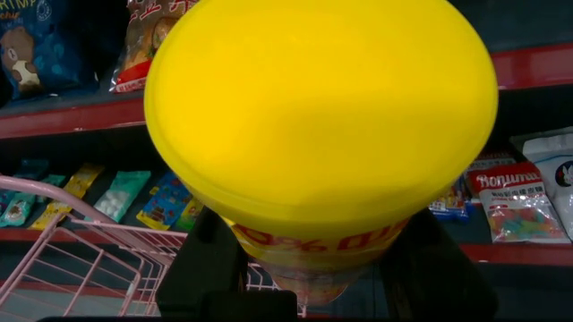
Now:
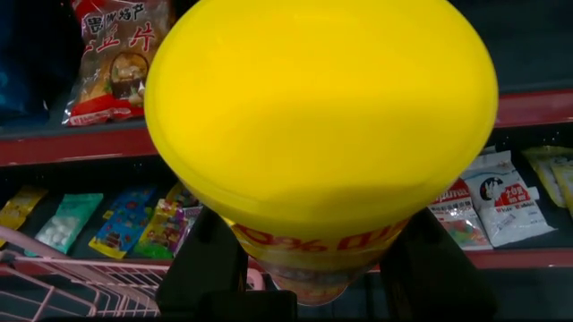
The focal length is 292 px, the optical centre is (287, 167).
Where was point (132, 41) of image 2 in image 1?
[172, 6]
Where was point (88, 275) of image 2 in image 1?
[133, 242]
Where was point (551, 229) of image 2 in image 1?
out of view
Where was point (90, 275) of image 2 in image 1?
[135, 242]
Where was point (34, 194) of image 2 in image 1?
[93, 170]
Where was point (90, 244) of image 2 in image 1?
[138, 217]
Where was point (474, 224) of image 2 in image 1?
[547, 213]
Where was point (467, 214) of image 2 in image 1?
[538, 201]
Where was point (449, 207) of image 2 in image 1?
[515, 194]
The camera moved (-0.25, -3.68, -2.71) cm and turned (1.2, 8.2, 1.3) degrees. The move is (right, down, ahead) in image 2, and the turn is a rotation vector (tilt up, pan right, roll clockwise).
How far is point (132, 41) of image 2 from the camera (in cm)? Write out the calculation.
Same point in image 1: (172, 6)
Lens distortion: small
Corrected for the turn = (172, 6) rotated by (-1.2, -8.2, -1.3) degrees = (118, 6)
Shift in y = 6 - 41 = -35 px
Pixels from centre = 6 - 167 = -161 px
Depth = (focal length * move down - pixels from centre * move ahead) / shift = (292 * (-3.68) - (-161) * (-2.71)) / (-35) = (-1074.56 - 436.31) / (-35) = -1510.87 / (-35) = 43.2 cm
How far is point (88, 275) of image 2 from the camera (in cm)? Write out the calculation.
Same point in image 1: (133, 242)
Lens distortion: small
Corrected for the turn = (133, 242) rotated by (-1.2, -8.2, -1.3) degrees = (76, 260)
Shift in y = 260 - 275 = -15 px
Pixels from centre = 260 - 167 = 93 px
Depth = (focal length * move down - pixels from centre * move ahead) / shift = (292 * (-3.68) - 93 * (-2.71)) / (-15) = (-1074.56 - (-252.03)) / (-15) = -822.53 / (-15) = 54.8 cm
